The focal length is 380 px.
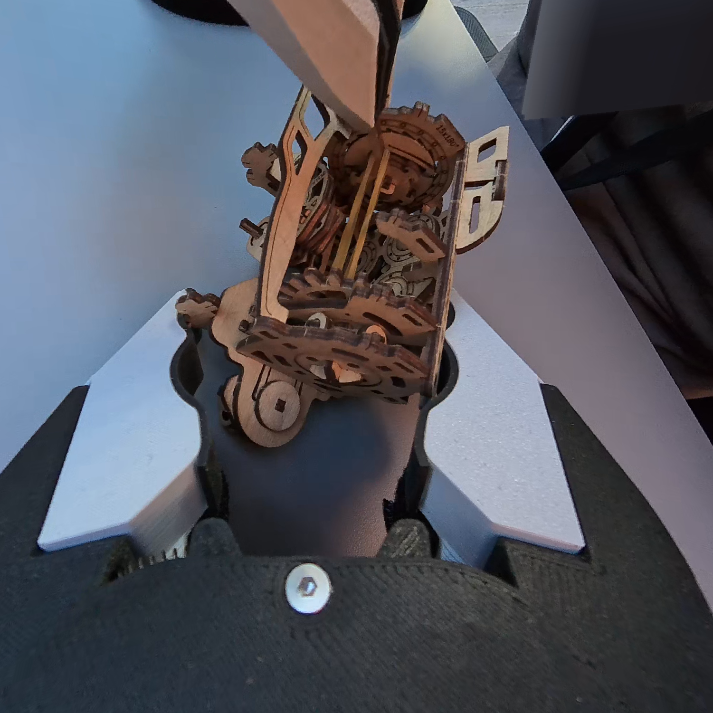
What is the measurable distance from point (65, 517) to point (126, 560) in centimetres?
1.2

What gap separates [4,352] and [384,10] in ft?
0.51

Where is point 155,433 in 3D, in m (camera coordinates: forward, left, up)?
(0.075, 0.041, -0.015)

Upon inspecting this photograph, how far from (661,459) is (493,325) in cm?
9.4

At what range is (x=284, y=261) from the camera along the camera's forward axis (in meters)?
0.09

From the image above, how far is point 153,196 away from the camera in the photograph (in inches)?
5.91

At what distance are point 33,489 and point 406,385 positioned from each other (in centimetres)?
7.7

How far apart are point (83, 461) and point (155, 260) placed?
0.10 meters

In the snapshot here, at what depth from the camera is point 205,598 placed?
0.05 metres

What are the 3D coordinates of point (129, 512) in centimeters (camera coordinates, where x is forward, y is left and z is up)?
(6.2, 3.8, -2.5)

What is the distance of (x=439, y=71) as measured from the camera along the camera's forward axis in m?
0.22

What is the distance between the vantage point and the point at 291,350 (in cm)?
9.4

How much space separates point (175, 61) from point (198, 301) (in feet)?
0.49

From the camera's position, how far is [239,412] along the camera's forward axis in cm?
10.9

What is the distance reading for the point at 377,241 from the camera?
118mm

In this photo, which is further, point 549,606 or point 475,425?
point 475,425

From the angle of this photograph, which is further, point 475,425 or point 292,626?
point 475,425

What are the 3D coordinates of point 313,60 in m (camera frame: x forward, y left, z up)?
(0.074, 0.009, 0.062)

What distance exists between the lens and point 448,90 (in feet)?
0.71

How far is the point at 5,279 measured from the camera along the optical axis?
126 millimetres
